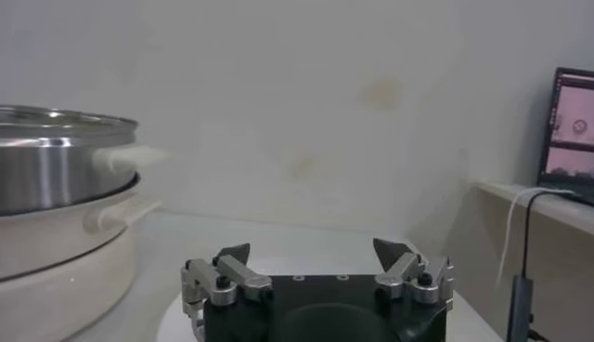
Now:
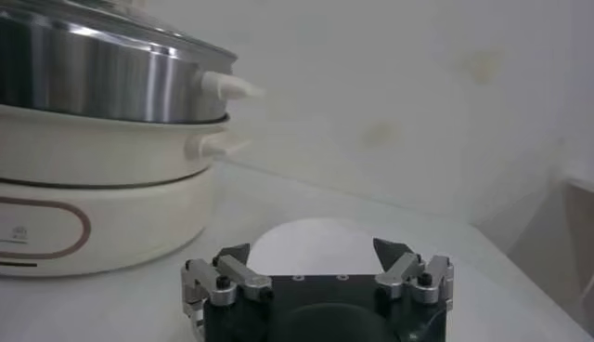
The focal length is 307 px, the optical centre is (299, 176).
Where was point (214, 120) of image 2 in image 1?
[120, 188]
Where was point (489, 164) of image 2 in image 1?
[408, 179]
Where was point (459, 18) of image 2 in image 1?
[358, 54]
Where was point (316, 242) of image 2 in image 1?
hidden
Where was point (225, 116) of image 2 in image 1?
[135, 178]
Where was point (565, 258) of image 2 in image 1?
[488, 253]
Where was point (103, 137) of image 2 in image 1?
out of view
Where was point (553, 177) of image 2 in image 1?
[464, 183]
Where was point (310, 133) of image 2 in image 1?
[241, 173]
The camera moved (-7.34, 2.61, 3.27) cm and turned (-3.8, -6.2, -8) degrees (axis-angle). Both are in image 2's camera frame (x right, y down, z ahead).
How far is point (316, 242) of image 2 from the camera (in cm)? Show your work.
In image 1: hidden, so can't triangulate
Depth ≈ 41.4 cm
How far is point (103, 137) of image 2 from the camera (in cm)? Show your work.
In image 1: out of view, so can't triangulate
Depth ≈ 23.5 cm
